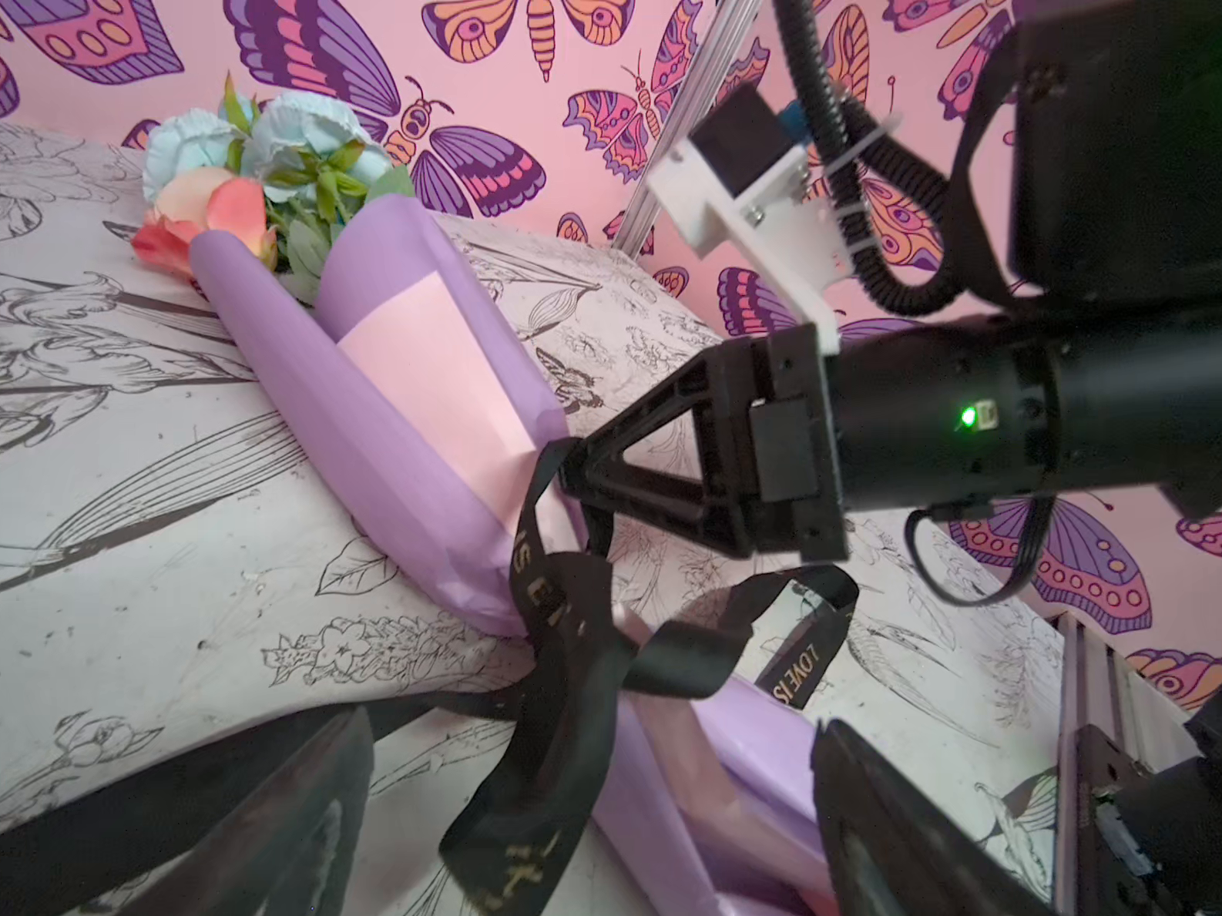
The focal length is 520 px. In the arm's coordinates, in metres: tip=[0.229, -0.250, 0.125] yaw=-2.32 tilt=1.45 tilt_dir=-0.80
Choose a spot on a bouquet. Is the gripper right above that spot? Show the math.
Bouquet: at (270, 171)
Where the gripper would land: (512, 839)
Gap right in the picture ~ -0.195 m
Gap up in the picture ~ 0.307 m
Picture right, in the arm's axes = (cos(yaw), sin(yaw)) = (cos(-2.32), sin(-2.32)) = (-0.681, -0.732)
Picture up, in the arm's axes = (-sin(yaw), cos(yaw)) = (0.732, -0.681)
Move = gap right * picture right + gap up * picture up = -0.195 * (-0.681, -0.732) + 0.307 * (0.732, -0.681) = (0.358, -0.066) m
Goal = tip + move = (0.229, -0.250) + (0.358, -0.066) = (0.587, -0.316) m
Distance to move = sqrt(0.358**2 + (-0.066)**2) = 0.364 m
Lined up (within 0.02 m)? 0.364 >= 0.02, so no
